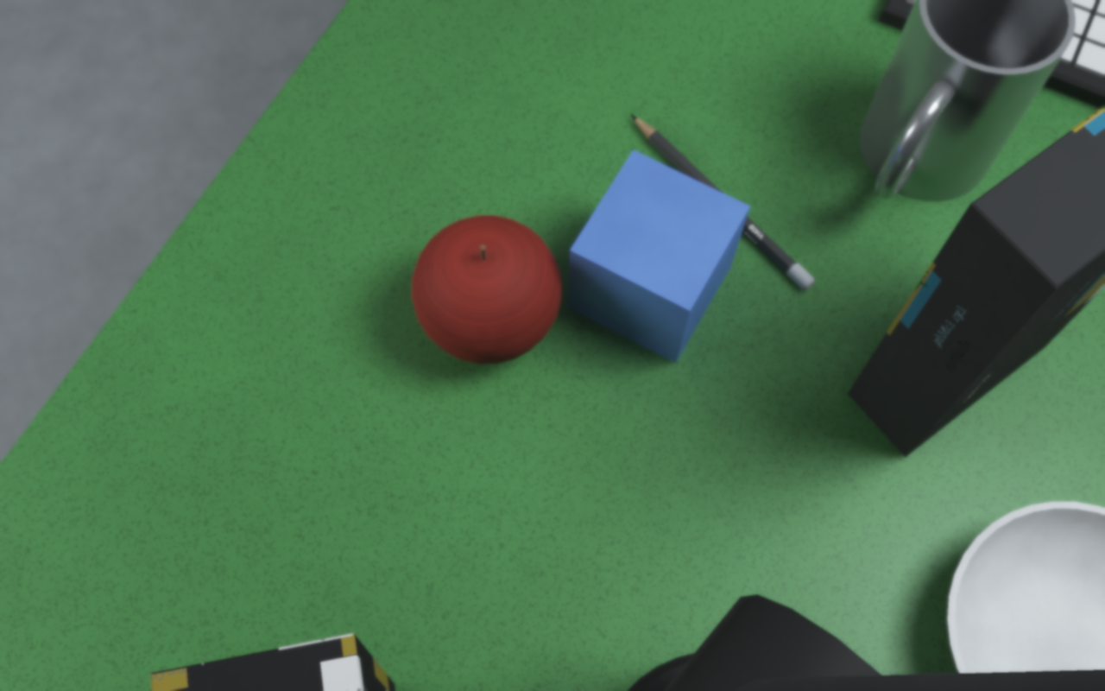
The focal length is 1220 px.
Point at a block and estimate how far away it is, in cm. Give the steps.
Position in the image: (654, 255)
Edge pixels: (613, 330), (691, 178)
Span in pixels = √((691 − 613)² + (330 − 178)²) = 171 px
Actual span ≈ 8.3 cm
Depth = focal length × actual span ÷ span in pixels = 1220 × 8.3 ÷ 171 = 59.2 cm
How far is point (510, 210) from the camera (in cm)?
62.7
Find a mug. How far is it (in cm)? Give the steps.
Position in the image: (959, 91)
Edge pixels: (889, 62), (1021, 119)
Span in pixels = √((1021 − 889)² + (119 − 62)²) = 144 px
Actual span ≈ 6.6 cm
Depth = focal length × actual span ÷ span in pixels = 1220 × 6.6 ÷ 144 = 55.9 cm
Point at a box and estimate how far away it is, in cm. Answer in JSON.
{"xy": [994, 291], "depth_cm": 43.8}
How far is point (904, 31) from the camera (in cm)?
57.0
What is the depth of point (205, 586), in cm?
55.0
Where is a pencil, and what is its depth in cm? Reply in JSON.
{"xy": [750, 225], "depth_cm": 61.6}
